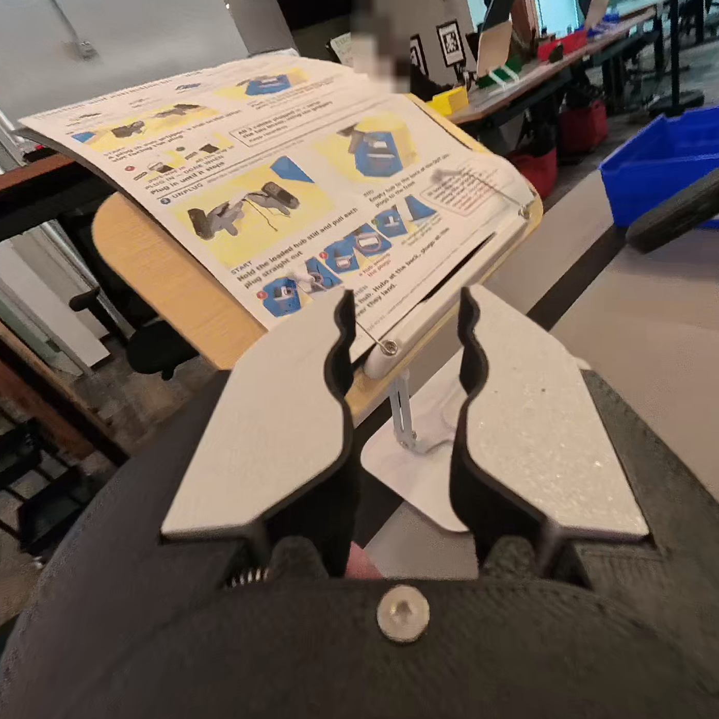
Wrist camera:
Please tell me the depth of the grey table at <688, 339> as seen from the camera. roughly 379 millimeters
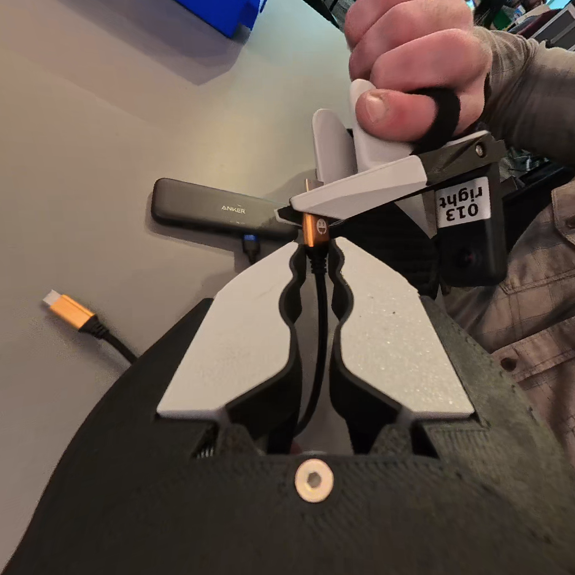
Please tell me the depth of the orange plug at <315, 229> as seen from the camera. roughly 132 millimeters
